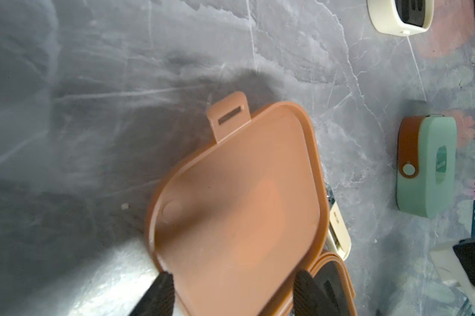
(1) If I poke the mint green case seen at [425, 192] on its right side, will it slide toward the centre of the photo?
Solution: yes
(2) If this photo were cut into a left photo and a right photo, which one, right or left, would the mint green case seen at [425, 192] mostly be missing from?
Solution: left
